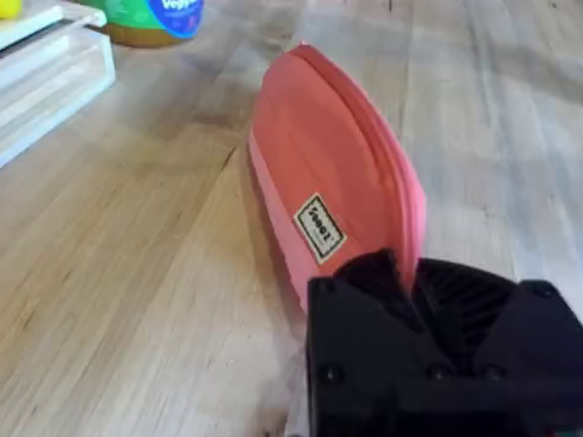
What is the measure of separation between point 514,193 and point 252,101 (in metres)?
0.23

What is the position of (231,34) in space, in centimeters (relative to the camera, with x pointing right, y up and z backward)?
(-5.9, 18.0, -43.6)

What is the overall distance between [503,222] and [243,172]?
7.77 inches

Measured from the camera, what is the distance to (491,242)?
0.32 meters

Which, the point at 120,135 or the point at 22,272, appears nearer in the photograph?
the point at 22,272

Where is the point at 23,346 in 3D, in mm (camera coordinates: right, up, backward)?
(-135, -65, -225)

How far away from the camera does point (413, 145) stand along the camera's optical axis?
371 millimetres

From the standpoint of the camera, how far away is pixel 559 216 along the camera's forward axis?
34.2 centimetres

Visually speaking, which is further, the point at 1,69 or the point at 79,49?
the point at 79,49

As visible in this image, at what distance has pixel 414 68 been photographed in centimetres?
44.8

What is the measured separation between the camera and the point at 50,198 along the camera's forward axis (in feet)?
0.93

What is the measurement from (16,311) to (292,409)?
154 mm

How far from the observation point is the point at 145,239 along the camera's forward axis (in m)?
0.28

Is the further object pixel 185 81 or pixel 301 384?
pixel 185 81

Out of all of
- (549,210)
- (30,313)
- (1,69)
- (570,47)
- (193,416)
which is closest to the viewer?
(193,416)

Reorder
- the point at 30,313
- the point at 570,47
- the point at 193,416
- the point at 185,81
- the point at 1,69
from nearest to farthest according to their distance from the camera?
the point at 193,416
the point at 30,313
the point at 1,69
the point at 185,81
the point at 570,47

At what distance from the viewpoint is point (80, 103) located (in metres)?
0.34

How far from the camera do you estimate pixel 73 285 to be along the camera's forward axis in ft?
0.82

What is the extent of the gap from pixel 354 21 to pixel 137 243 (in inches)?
14.23

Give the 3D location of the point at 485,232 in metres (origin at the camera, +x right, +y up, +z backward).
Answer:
(0.142, -0.010, -0.320)

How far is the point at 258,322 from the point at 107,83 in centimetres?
24.0

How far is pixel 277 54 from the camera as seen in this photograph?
425mm

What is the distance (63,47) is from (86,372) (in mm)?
254
